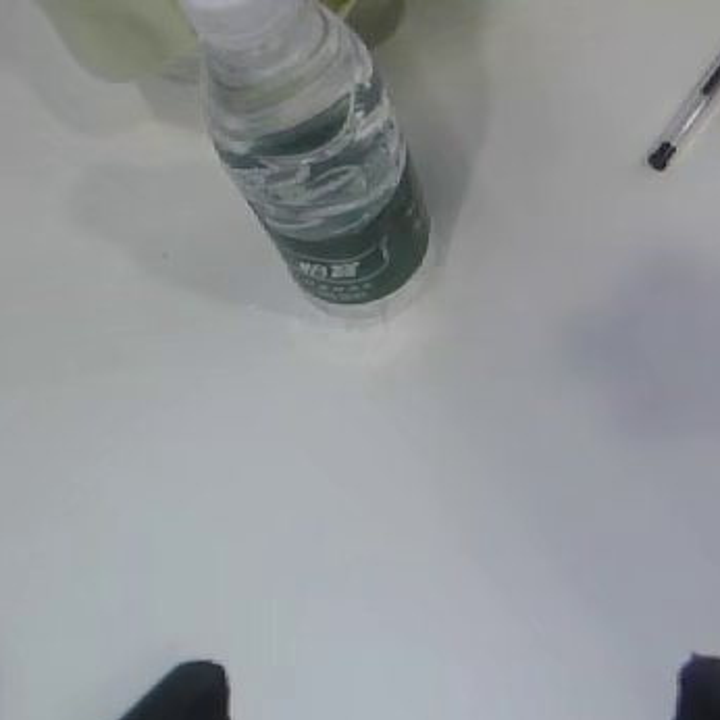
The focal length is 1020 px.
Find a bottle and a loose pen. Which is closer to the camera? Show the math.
Bottle: pixel (317, 157), depth ≈ 31.0 cm
Loose pen: pixel (714, 82), depth ≈ 43.0 cm
Comparison: 31.0 < 43.0
Closer: bottle
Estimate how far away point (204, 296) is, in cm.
43.9
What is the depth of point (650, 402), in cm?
39.9
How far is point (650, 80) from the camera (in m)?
0.435
